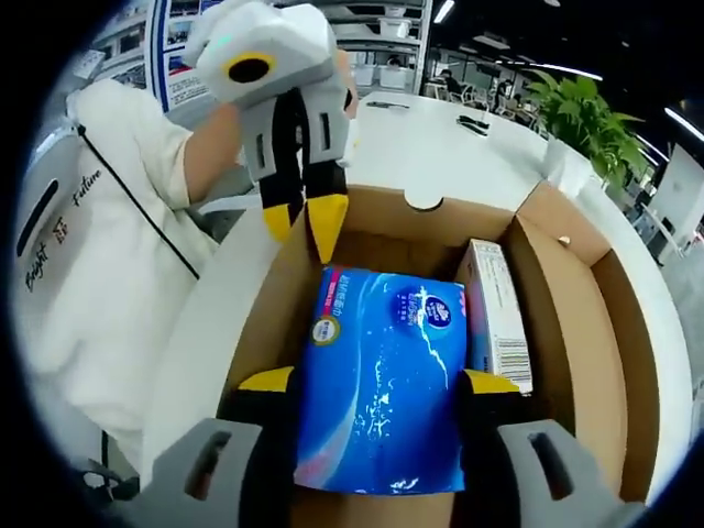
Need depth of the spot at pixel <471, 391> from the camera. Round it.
3 inches

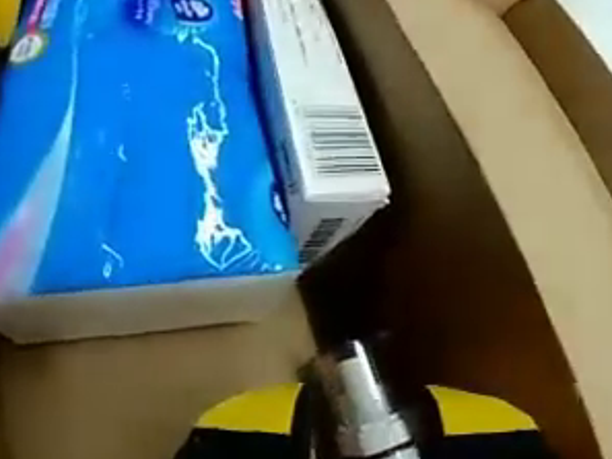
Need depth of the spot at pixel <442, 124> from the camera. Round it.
5 inches

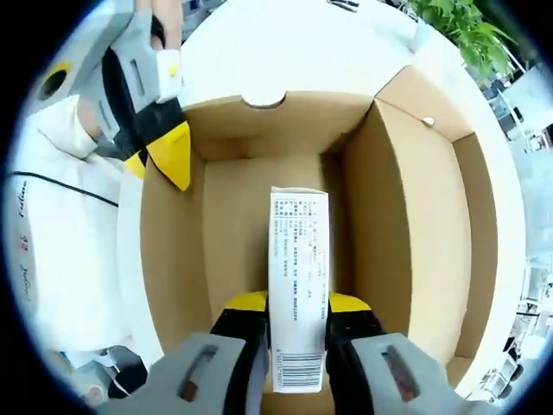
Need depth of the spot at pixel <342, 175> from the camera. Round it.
7 inches

